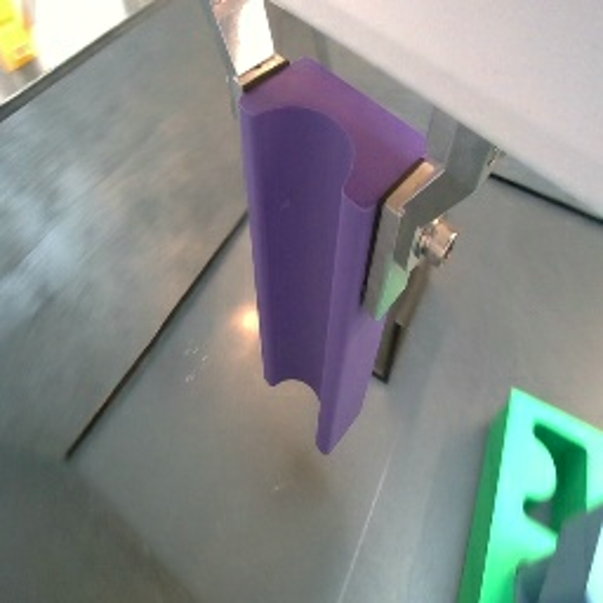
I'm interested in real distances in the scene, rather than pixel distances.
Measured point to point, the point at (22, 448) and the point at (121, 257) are six inches apart.
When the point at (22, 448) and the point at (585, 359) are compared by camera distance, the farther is the point at (585, 359).
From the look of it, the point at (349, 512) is twelve inches from the camera.
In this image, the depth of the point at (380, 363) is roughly fourteen inches.
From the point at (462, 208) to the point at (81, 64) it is eighteen inches.
